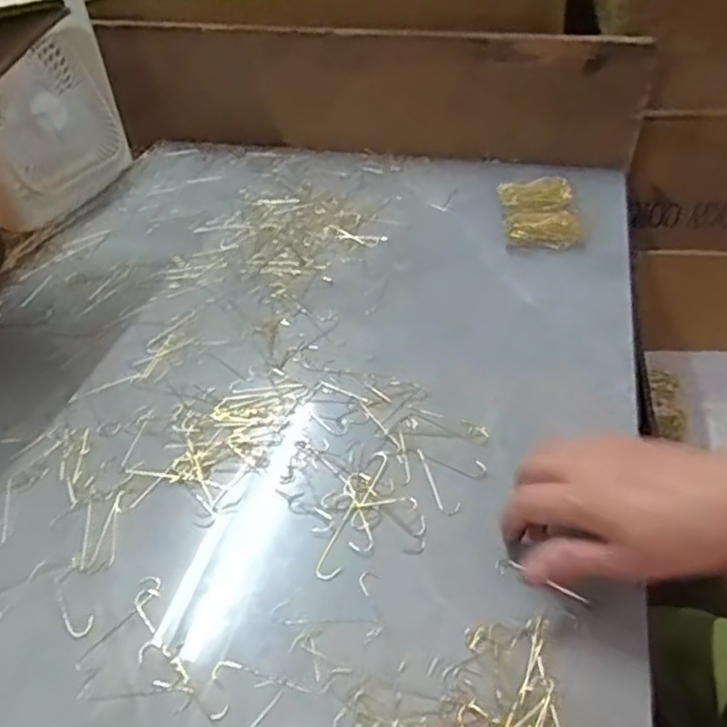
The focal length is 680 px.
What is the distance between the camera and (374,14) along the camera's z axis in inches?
32.38

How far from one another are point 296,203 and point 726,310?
0.545m

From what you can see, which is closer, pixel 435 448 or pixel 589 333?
pixel 435 448

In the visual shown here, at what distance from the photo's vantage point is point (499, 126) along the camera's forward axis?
0.850 metres

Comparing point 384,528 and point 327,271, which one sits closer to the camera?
point 384,528

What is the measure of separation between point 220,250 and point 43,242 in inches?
8.16

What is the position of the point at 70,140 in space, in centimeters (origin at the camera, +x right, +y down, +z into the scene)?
(-35.4, -26.9, 82.2)

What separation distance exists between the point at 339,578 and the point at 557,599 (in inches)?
5.06

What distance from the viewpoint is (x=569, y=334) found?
0.588m

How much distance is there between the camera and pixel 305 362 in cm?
57.0

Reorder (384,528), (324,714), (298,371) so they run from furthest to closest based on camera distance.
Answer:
(298,371), (384,528), (324,714)

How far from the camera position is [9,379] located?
577mm

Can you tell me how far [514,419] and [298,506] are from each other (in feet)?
0.563

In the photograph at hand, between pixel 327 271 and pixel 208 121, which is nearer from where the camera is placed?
pixel 327 271

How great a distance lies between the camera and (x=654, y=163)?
2.844 feet

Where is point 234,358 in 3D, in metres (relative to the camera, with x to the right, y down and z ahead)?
(-0.109, -0.004, 0.578)

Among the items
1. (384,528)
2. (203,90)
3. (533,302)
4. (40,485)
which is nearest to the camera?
(384,528)

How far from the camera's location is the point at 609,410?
1.697ft

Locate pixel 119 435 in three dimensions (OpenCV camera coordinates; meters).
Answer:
(-0.184, 0.055, 0.514)

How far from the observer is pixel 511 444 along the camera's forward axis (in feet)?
1.600

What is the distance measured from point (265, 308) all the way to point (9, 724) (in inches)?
14.92

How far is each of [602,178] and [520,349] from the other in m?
0.343

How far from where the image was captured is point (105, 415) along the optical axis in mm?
532
